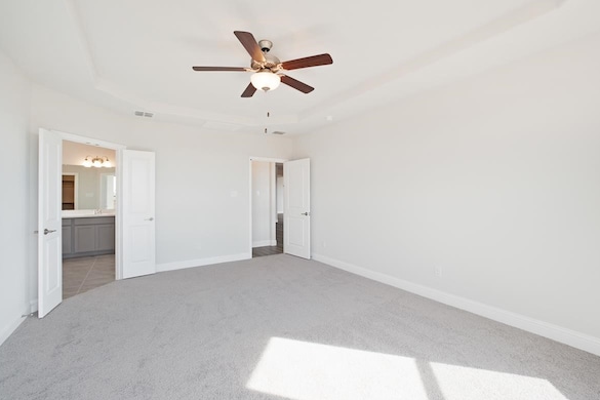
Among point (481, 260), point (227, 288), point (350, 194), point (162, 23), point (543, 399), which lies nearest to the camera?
point (543, 399)

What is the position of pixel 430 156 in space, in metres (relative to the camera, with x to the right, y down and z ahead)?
(1.67, -0.56, 3.50)

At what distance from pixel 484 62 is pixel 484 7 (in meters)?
0.75

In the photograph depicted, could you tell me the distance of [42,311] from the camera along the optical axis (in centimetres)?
294

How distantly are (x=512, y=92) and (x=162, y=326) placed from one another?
422 cm

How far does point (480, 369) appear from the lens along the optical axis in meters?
2.10

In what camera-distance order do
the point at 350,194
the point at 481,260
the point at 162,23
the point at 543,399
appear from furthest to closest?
the point at 350,194 → the point at 481,260 → the point at 162,23 → the point at 543,399

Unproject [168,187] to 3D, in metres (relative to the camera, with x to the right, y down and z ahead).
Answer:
(-2.33, -0.23, 4.85)

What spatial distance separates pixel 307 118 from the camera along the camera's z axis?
184 inches

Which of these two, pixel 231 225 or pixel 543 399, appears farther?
pixel 231 225

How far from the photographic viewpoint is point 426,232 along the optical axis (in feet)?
11.7

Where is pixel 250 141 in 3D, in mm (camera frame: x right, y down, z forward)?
(-1025, -1234, 5684)

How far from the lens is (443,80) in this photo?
3.10m

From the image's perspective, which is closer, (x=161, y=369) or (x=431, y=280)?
(x=161, y=369)

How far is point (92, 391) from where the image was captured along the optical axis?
1.87 metres

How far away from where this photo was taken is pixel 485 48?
244 centimetres

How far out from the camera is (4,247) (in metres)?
2.53

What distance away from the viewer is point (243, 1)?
6.58ft

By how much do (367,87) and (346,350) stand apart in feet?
9.68

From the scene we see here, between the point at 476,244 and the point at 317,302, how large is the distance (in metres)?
1.94

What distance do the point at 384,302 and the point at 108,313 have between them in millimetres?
3210

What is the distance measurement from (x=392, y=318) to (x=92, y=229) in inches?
245

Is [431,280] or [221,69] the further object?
[431,280]
